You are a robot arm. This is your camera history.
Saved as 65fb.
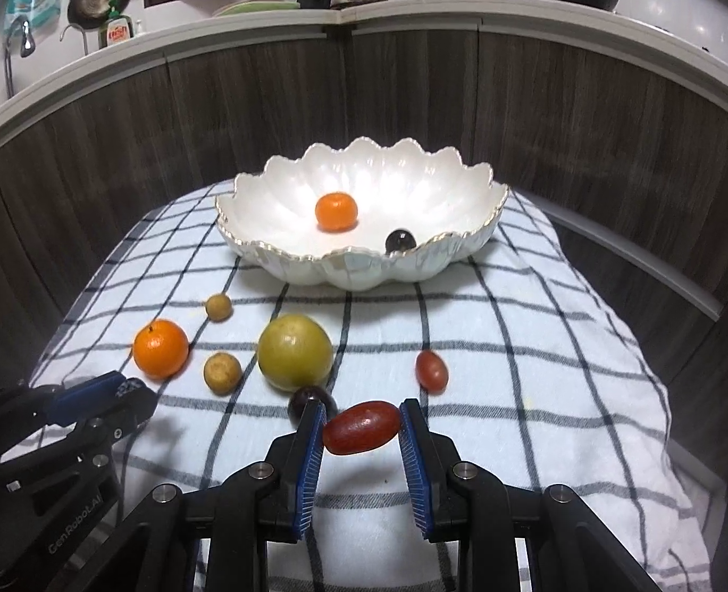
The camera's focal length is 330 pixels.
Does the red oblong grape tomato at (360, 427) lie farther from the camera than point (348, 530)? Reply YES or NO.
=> NO
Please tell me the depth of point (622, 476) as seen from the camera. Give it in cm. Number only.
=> 11.9
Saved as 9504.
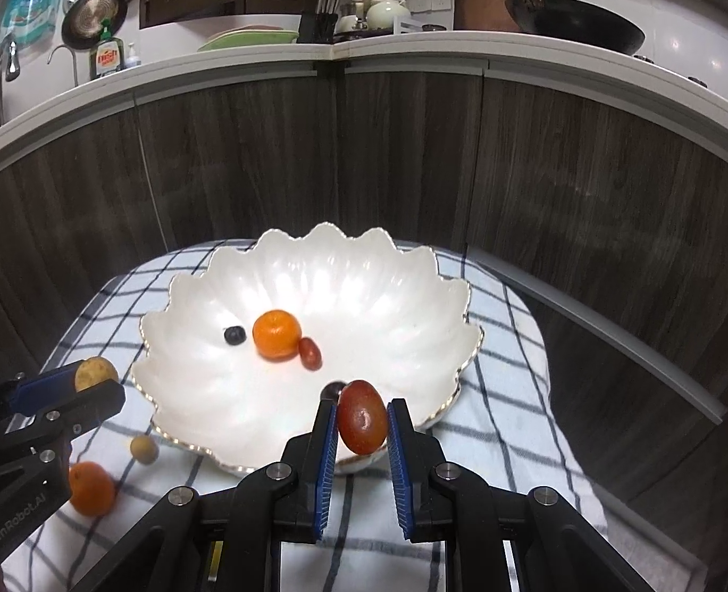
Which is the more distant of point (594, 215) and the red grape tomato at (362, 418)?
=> point (594, 215)
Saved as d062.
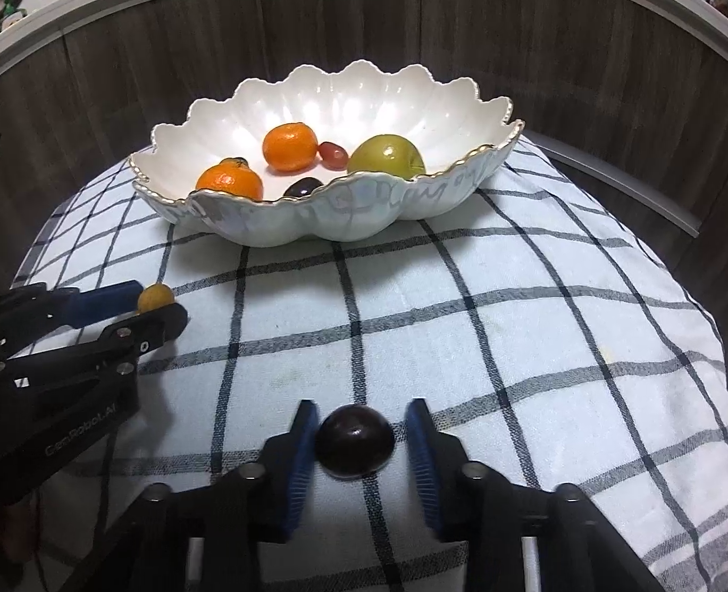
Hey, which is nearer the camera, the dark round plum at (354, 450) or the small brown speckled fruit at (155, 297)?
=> dark round plum
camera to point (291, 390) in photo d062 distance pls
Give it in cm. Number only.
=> 13.6
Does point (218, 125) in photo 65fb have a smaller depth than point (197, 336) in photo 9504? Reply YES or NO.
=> NO
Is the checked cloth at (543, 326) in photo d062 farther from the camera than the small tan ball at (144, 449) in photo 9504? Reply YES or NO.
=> NO
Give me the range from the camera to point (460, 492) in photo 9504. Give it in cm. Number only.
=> 6.3
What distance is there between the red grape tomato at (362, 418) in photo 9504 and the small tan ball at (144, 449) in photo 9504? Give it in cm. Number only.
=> 20.9
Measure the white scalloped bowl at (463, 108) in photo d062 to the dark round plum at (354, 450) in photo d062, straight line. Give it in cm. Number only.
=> 28.0
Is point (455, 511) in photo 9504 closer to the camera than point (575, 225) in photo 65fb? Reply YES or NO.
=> YES
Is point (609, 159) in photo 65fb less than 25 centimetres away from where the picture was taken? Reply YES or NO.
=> NO
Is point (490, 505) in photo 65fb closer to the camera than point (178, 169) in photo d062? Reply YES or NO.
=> YES
